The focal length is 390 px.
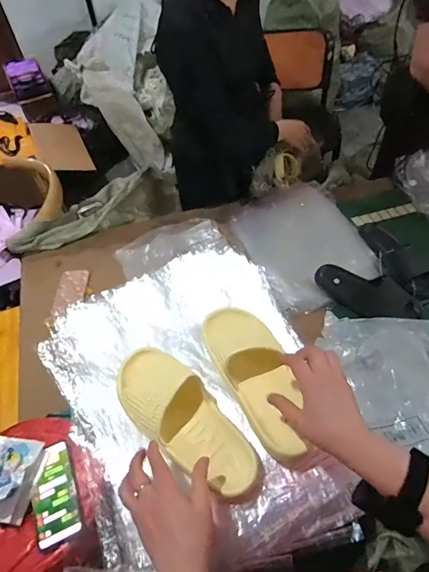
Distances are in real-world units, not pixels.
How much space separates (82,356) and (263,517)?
1.196ft

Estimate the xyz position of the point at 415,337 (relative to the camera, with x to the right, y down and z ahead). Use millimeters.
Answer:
(466, 119, 909)

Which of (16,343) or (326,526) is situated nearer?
(326,526)

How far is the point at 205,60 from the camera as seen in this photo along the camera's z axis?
1084mm

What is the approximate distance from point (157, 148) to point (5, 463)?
206.0 cm

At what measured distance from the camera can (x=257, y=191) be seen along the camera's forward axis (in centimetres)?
140.1

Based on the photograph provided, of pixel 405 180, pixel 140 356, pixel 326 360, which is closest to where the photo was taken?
pixel 326 360

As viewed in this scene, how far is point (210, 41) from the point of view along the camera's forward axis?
105.0 centimetres

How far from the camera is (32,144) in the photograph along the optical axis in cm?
243.5

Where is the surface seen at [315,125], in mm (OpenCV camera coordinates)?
(665, -1054, 2584)

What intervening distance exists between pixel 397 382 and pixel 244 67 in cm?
96.2

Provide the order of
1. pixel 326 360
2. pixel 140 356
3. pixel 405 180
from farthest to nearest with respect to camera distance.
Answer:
pixel 405 180 → pixel 140 356 → pixel 326 360

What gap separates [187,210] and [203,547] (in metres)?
1.148

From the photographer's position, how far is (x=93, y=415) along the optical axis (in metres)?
0.589

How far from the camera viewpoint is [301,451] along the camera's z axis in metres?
0.520

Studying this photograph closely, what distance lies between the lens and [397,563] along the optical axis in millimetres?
730

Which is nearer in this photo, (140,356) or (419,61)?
(140,356)

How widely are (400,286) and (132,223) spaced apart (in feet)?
2.738

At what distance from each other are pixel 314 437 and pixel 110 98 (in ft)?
7.554

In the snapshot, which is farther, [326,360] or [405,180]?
[405,180]

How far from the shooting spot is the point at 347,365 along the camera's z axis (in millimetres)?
935

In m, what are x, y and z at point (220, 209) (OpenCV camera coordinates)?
(0.020, -0.264, 1.358)

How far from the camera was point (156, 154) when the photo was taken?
8.008ft
